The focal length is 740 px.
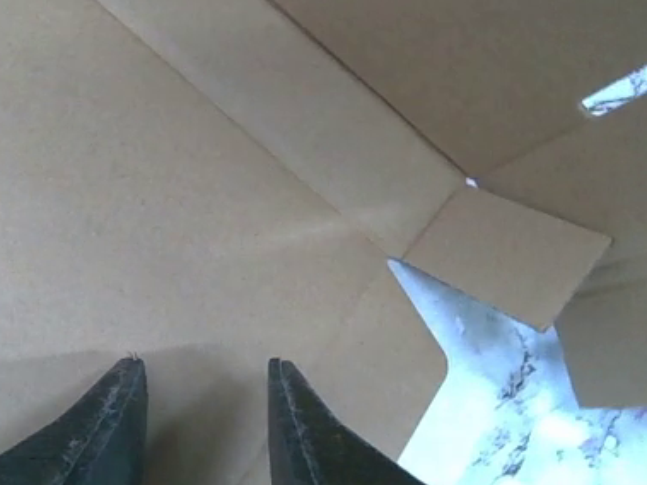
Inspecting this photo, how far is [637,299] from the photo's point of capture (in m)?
0.17

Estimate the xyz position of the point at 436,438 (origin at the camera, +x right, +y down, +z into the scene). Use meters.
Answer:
(0.026, 0.047, 0.177)

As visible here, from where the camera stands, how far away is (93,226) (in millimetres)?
152

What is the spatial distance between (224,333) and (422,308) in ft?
0.17

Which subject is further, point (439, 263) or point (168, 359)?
point (439, 263)

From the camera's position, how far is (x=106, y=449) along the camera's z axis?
0.10 meters

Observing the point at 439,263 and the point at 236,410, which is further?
the point at 439,263

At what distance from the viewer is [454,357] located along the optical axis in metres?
0.18

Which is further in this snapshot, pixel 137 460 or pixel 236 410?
pixel 236 410

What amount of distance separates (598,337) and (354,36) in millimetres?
90

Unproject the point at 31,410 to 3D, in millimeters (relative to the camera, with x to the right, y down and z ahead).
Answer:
(-57, 33, 137)

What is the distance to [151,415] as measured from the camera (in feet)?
0.49

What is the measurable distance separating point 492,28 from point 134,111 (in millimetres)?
77

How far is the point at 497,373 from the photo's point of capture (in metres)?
0.19

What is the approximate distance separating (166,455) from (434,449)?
6.5cm

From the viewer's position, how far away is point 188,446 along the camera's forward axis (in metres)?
0.15

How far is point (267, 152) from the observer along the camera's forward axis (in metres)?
0.17

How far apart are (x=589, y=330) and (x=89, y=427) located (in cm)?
12.5

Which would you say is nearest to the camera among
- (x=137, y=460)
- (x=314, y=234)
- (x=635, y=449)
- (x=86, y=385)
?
(x=137, y=460)

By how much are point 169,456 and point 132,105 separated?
0.252 feet

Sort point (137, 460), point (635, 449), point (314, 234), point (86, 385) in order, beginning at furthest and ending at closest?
point (635, 449) → point (314, 234) → point (86, 385) → point (137, 460)

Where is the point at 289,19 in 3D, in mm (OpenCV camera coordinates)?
(-9, -53, 181)

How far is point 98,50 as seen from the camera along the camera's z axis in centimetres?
16.1
